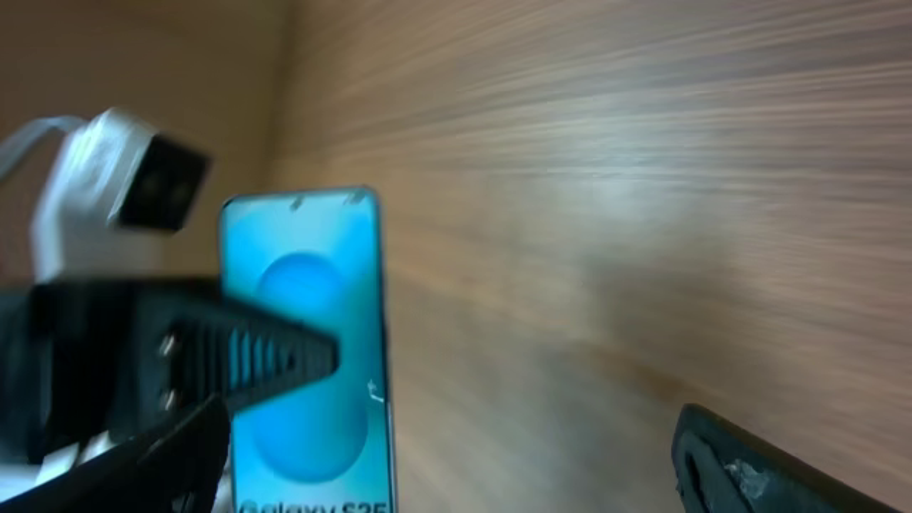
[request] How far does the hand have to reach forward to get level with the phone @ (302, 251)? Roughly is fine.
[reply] About 10 centimetres.
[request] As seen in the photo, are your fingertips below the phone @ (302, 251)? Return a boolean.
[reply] True.
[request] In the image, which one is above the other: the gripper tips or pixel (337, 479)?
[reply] The gripper tips.
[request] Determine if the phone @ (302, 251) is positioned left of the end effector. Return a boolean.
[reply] True
